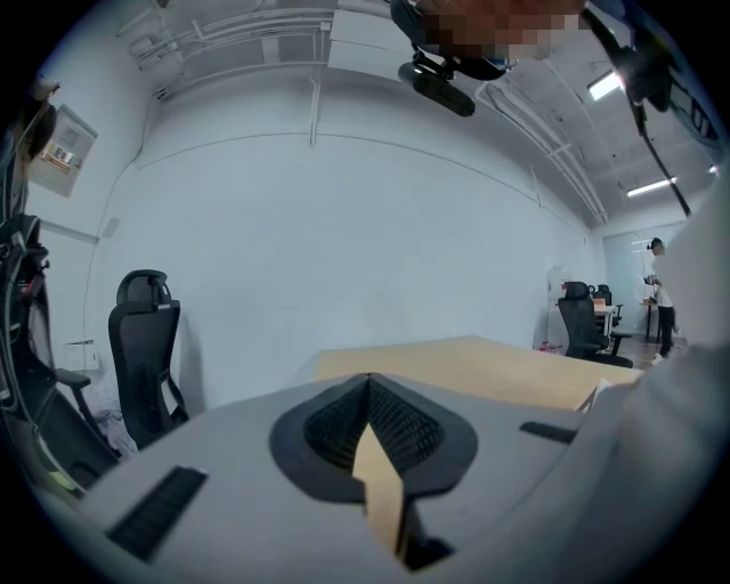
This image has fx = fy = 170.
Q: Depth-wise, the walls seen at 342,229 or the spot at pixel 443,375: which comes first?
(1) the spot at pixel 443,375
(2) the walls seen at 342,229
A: (1) the spot at pixel 443,375
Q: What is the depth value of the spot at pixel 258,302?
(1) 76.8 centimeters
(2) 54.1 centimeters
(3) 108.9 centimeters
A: (1) 76.8 centimeters
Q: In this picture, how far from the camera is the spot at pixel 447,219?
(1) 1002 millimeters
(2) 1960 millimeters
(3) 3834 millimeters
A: (1) 1002 millimeters
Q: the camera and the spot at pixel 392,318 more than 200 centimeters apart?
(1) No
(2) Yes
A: (1) No
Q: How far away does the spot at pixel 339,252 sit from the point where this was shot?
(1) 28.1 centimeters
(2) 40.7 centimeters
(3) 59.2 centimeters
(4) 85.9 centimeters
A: (4) 85.9 centimeters
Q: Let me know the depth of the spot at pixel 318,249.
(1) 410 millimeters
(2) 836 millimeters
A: (2) 836 millimeters
